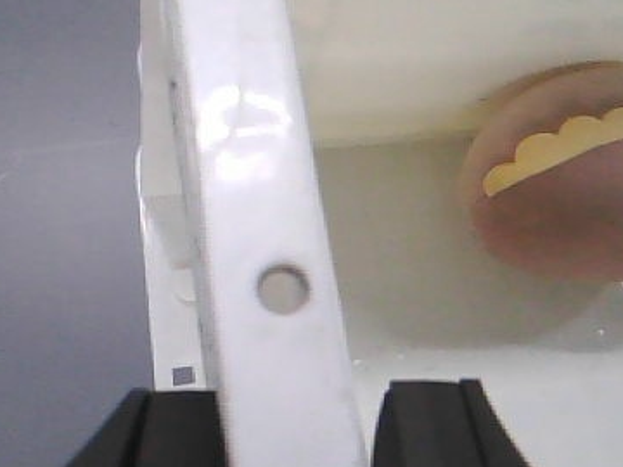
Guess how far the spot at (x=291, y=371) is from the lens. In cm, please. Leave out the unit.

9.1

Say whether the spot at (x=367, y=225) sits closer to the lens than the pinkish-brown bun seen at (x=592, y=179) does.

no

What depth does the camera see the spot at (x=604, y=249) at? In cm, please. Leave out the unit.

29.8

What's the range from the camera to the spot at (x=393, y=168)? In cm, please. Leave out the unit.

35.5

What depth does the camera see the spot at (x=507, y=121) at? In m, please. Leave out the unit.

0.303

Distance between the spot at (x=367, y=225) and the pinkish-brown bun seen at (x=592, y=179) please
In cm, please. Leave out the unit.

9.3

